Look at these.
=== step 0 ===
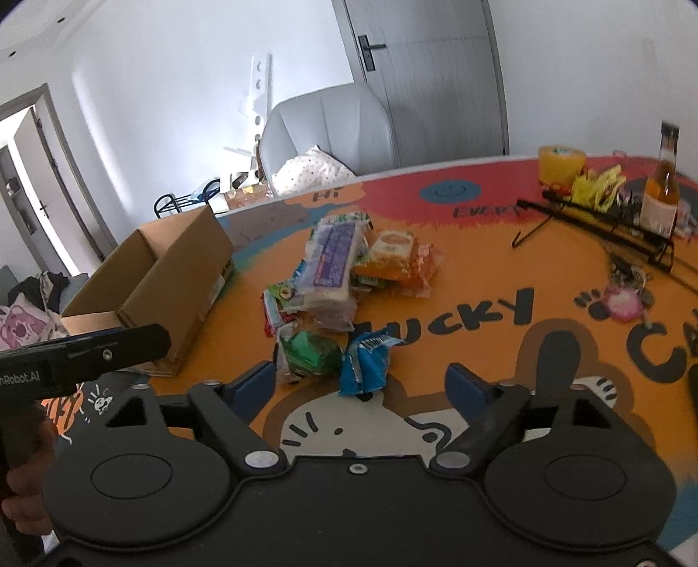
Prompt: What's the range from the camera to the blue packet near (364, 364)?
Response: The blue packet near (364, 364) sits about 23.3 centimeters away.

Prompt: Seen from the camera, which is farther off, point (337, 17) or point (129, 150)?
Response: Point (129, 150) lies farther out.

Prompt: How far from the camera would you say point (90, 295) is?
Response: Its depth is about 32.3 centimeters.

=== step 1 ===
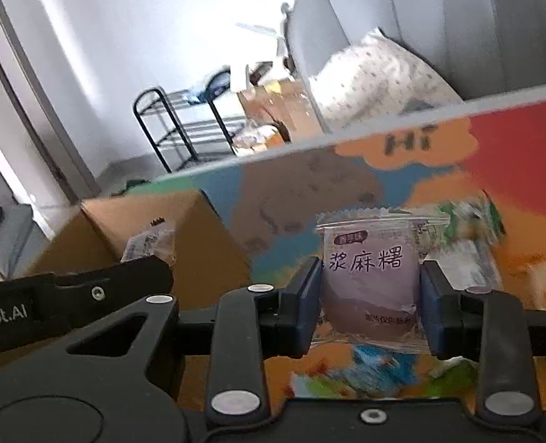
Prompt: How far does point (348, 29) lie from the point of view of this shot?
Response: Maybe 99.8 centimeters.

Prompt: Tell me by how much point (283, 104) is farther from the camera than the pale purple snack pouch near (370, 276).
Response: Something like 176.0 centimeters.

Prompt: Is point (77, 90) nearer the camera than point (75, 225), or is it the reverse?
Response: point (75, 225)

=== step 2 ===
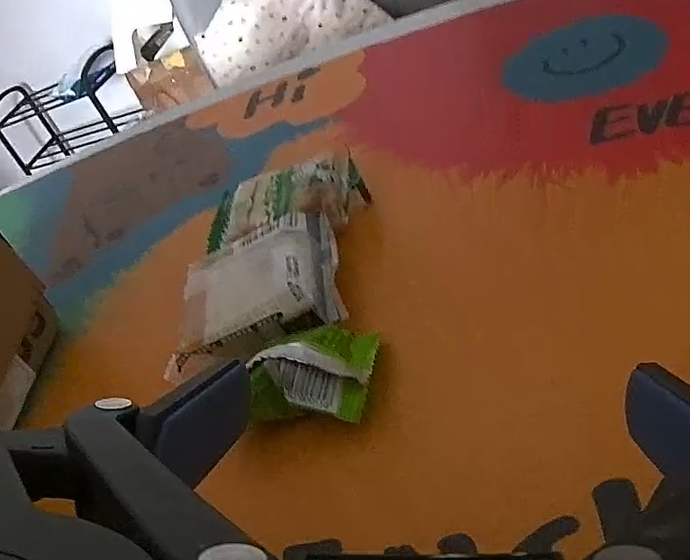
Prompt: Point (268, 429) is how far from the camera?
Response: Roughly 25.3 centimeters.

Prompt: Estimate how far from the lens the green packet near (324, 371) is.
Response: I'd say 23.3 centimeters.

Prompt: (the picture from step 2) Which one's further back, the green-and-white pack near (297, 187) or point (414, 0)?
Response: That's point (414, 0).

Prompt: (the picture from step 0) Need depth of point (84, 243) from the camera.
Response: Maybe 229.4 centimeters.

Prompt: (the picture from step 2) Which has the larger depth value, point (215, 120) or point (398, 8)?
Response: Point (398, 8).

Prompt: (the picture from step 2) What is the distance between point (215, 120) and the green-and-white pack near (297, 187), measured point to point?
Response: Somewhere around 20.4 centimeters.

